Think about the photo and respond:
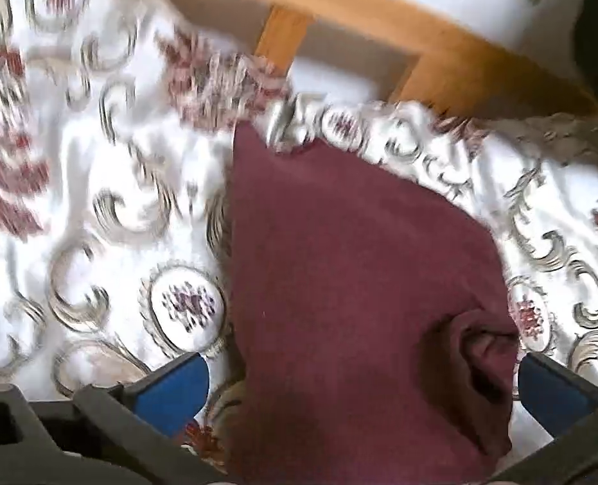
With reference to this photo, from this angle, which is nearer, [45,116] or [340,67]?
[45,116]

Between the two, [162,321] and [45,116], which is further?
[45,116]

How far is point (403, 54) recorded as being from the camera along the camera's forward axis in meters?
0.562

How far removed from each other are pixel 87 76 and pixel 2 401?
15.19 inches

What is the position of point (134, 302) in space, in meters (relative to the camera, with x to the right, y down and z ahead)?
(-0.108, 0.039, 0.298)

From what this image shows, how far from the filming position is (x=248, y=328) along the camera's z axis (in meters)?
0.305

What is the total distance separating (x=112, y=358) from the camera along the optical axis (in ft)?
0.884

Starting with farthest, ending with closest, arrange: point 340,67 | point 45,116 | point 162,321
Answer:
point 340,67, point 45,116, point 162,321

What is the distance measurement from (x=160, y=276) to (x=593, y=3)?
1.521 feet

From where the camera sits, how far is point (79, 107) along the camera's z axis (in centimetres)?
38.2

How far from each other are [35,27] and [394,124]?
40.3cm

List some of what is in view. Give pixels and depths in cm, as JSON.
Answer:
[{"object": "patterned bedspread", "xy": [4, 157], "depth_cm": 30.5}]

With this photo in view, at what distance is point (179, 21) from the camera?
47.5 centimetres

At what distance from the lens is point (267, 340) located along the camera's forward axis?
303 mm

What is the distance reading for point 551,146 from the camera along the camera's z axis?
20.66 inches

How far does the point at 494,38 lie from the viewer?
0.610 metres

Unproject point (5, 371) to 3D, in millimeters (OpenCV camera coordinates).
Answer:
(-173, 73, 234)

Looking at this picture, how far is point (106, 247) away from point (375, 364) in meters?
0.200
